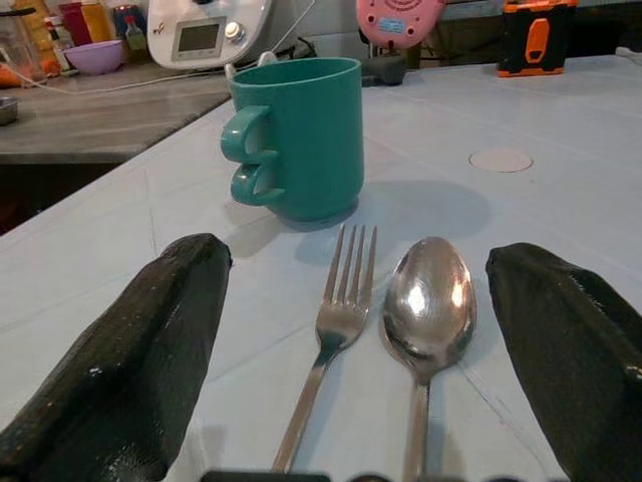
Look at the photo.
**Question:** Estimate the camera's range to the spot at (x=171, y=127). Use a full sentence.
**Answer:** Relative to the camera, the spot at (x=171, y=127) sits at a depth of 52.7 cm.

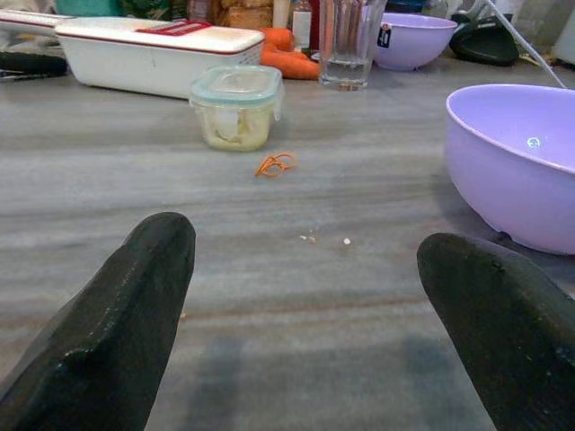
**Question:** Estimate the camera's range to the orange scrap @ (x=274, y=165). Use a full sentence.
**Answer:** Relative to the camera, the orange scrap @ (x=274, y=165) sits at a depth of 27.5 cm.

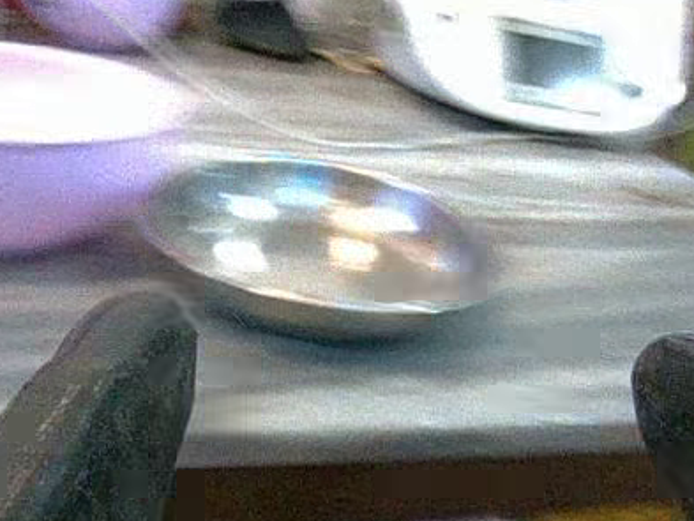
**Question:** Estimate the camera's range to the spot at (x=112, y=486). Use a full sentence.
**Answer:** Relative to the camera, the spot at (x=112, y=486) sits at a depth of 7.0 cm.

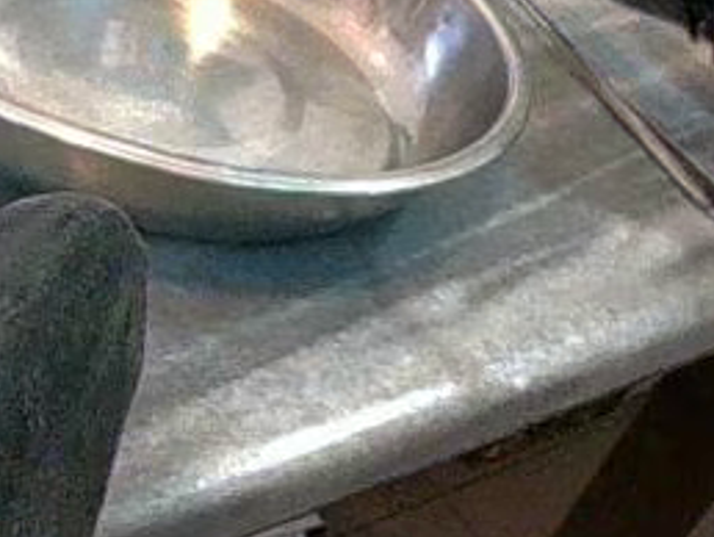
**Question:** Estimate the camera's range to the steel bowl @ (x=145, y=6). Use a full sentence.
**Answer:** Relative to the camera, the steel bowl @ (x=145, y=6) sits at a depth of 28.2 cm.

